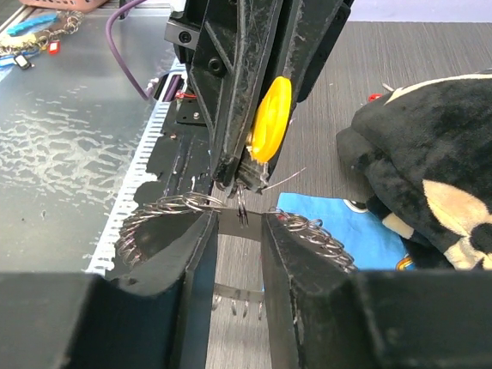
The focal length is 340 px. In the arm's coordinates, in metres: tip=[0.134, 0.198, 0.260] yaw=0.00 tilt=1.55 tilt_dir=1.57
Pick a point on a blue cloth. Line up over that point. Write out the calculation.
Blue cloth: pixel (377, 248)
Spot straight below the gripper: (238, 220)
Error right in the image: about 0.158 m
Error up in the image: about 0.109 m (measured parallel to the ground, though from here the point appears below the landing spot)
Image right, in the arm's axes = (cos(yaw), sin(yaw)) = (cos(0.00), sin(0.00)) = (1.000, 0.000)
Image up, in the arm's axes = (-sin(yaw), cos(yaw)) = (0.000, 1.000)
Move = error right * image right + error up * image up = 0.158 * (1.000, 0.000) + 0.109 * (0.000, 1.000) = (0.158, 0.109) m
Target = tip + move = (0.134, 0.198) + (0.158, 0.109) = (0.292, 0.307) m
Distance to move = sqrt(0.158^2 + 0.109^2) = 0.192 m
Lined up already (within 0.02 m)? 0.192 >= 0.02, so no
